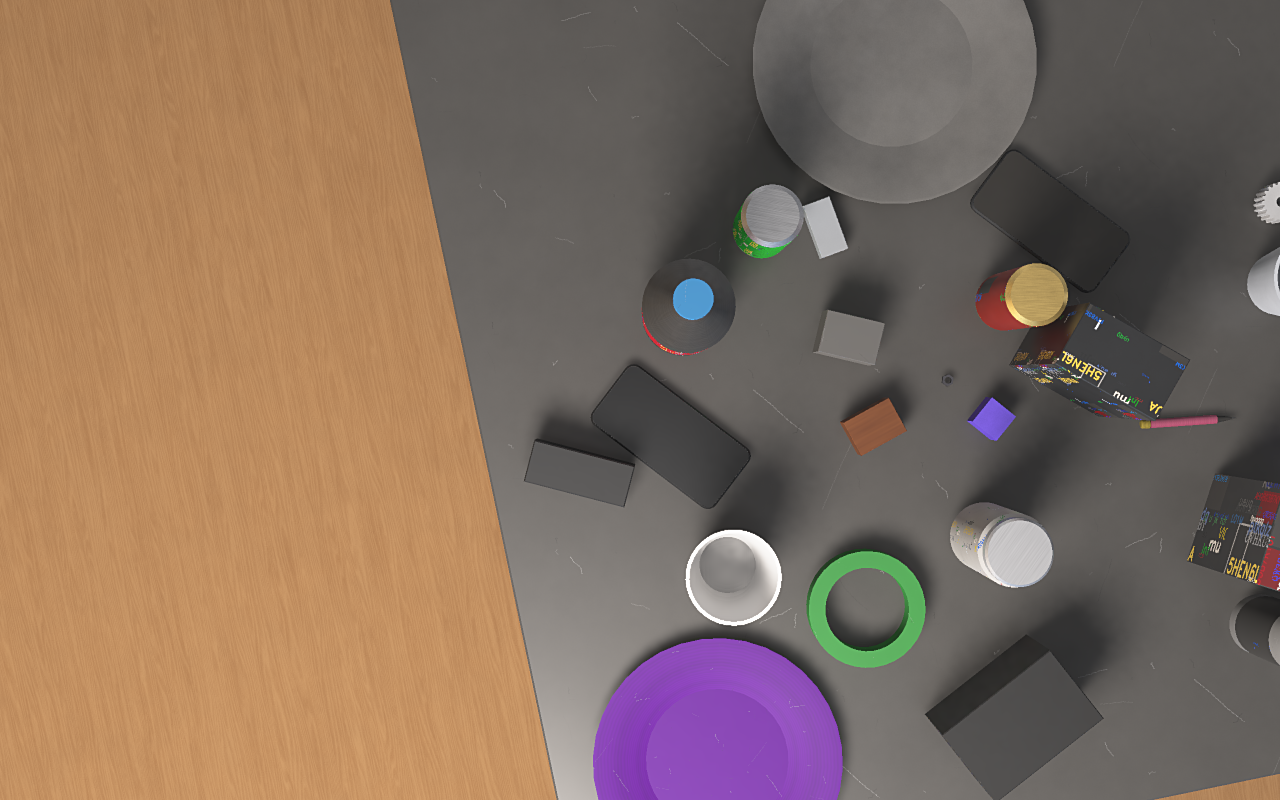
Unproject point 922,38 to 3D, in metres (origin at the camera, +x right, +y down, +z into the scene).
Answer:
(0.259, -0.331, 1.541)

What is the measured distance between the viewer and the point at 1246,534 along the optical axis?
1.429m

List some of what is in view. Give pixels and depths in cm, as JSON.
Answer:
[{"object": "block", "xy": [579, 472], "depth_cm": 150.8}, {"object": "phone", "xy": [1050, 221], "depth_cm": 153.8}]

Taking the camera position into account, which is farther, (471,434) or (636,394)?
(471,434)

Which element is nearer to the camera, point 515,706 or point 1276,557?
point 1276,557

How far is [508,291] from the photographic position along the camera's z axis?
154.7cm

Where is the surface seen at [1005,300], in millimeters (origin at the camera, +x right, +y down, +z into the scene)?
(308, -84, 1418)

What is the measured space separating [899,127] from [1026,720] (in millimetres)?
543

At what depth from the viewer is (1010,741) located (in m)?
1.461

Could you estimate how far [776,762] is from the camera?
5.081 feet

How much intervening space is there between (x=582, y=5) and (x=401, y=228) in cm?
89.9

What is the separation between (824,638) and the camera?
1.527 meters

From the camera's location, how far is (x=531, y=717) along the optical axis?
2.397 m

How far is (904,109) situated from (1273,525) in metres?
0.489

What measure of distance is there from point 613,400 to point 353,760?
1.071 metres

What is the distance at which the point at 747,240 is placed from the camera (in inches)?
56.88

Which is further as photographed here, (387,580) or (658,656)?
(387,580)

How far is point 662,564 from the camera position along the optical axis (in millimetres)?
1550
